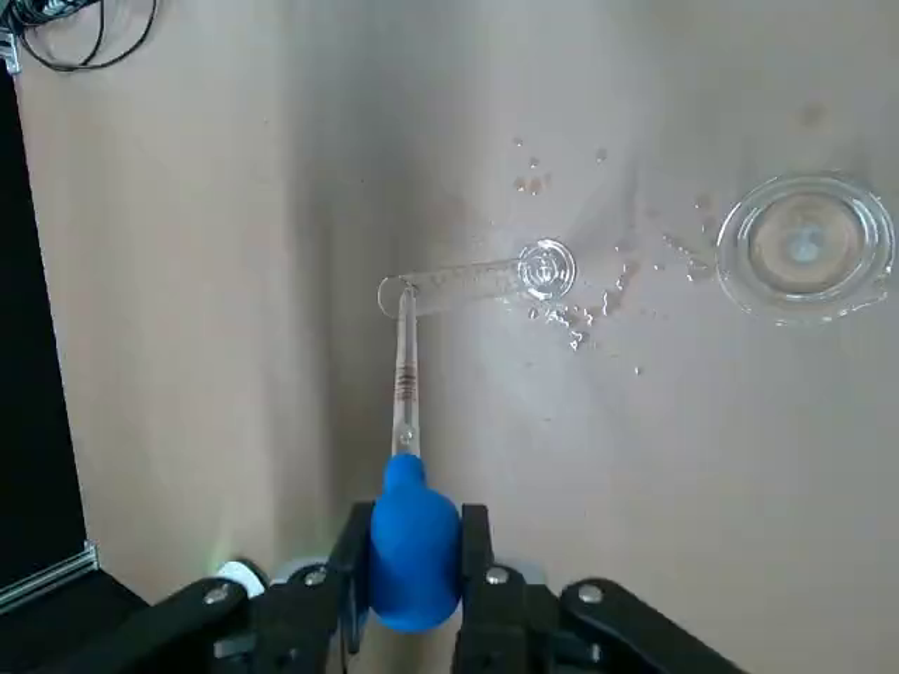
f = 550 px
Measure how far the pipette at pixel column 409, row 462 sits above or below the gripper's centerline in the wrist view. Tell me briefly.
A correction of 1.7 centimetres up.
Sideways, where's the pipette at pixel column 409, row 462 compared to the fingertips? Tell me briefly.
Maybe 0.4 centimetres to the left.
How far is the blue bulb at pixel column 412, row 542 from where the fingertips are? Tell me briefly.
Close to 2.7 centimetres.
